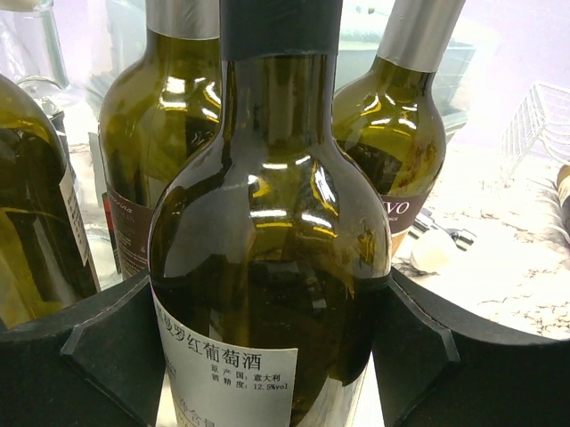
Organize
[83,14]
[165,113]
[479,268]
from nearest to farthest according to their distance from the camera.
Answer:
1. [165,113]
2. [479,268]
3. [83,14]

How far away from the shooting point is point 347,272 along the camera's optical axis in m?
0.088

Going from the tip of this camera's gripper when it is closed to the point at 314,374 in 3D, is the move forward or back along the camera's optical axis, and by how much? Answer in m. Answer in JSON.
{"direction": "back", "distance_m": 0.055}

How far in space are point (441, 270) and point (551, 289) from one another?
137 millimetres

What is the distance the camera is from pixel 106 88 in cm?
31.4

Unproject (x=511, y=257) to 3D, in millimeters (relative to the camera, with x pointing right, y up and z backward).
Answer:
(281, -50, -434)

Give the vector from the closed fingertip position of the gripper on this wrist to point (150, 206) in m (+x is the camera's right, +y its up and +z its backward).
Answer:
(-0.054, 0.024, -0.005)

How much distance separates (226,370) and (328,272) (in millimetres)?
37

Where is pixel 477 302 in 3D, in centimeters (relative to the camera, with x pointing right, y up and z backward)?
(19.9, -8.9, -36.4)

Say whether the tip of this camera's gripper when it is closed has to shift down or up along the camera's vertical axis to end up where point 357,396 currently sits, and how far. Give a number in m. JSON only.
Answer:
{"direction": "down", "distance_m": 0.044}

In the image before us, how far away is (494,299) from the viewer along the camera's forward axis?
372 millimetres

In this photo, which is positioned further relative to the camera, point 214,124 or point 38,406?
point 214,124

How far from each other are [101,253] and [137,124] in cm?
22.4

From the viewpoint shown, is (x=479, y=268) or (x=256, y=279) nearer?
(x=256, y=279)

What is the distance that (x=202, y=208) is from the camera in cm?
8.5

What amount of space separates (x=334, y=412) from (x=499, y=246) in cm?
42.5

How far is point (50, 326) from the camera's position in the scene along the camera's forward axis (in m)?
0.074

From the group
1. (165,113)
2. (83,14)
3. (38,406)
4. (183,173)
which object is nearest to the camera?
(38,406)

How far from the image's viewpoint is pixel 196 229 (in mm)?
84

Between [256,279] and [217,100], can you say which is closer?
[256,279]

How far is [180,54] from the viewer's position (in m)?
0.130

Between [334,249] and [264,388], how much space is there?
4.1 centimetres

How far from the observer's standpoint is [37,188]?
123mm

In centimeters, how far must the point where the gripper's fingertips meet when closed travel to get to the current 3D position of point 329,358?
6.1

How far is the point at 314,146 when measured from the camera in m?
0.089

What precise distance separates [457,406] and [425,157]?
0.127 m

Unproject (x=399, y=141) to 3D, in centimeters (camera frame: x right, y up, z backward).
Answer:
(5.2, 3.6, -16.3)
